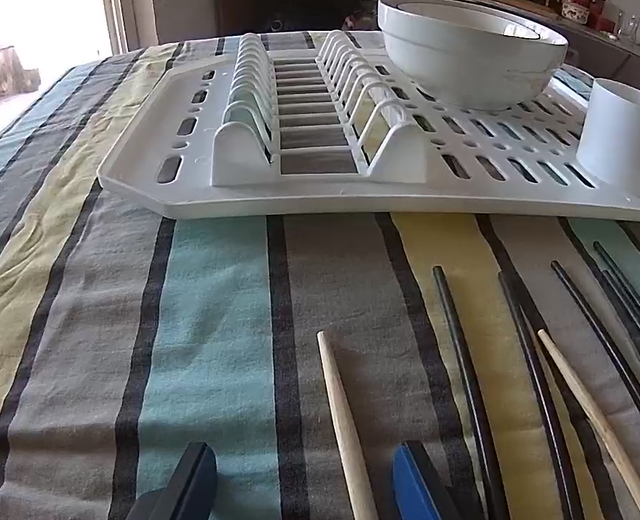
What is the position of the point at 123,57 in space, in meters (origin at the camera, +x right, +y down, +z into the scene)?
(-0.244, -0.272, 0.488)

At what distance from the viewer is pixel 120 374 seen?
140 millimetres

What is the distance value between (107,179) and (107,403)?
12.2cm

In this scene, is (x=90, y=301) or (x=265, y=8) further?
(x=265, y=8)

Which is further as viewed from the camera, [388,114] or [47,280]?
[388,114]

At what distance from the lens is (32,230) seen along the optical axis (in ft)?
0.680

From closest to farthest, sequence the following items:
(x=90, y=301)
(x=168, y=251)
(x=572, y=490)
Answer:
(x=572, y=490) < (x=90, y=301) < (x=168, y=251)

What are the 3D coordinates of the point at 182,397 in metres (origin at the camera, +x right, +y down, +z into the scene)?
(-0.045, 0.044, 0.134)

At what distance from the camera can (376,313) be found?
0.540 feet

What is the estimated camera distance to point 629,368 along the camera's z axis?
0.143 meters

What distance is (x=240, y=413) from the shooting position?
0.131 metres

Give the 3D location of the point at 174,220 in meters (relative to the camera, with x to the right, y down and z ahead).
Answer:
(-0.071, -0.021, 0.208)

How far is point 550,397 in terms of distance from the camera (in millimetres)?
134

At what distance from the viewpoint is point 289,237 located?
19.8cm

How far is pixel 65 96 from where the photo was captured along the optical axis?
1.288ft

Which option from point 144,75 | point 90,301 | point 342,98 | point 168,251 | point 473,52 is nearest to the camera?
point 90,301

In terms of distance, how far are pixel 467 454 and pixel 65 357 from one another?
14.7 centimetres

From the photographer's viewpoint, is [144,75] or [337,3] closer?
[144,75]

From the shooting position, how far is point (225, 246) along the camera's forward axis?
192 mm

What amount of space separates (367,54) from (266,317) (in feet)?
1.190

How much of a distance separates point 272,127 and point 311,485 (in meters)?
0.217

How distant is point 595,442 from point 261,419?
0.384 feet

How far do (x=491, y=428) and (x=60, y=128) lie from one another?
1.233 ft
